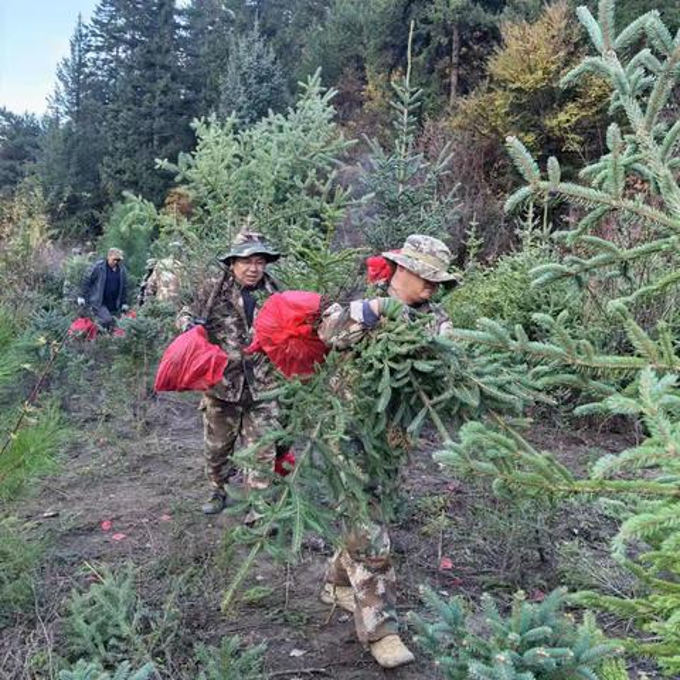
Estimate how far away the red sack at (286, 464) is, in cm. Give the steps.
Opposite edges: (283, 449), (283, 476)
Physical size ≈ 14.9 cm
Size in the image = 476 - 449 = 27 px
Focal length ≈ 700 px
Distance from the camera = focal length × physical size / size in the image = 700 × 14.9 / 27 = 386.3 cm
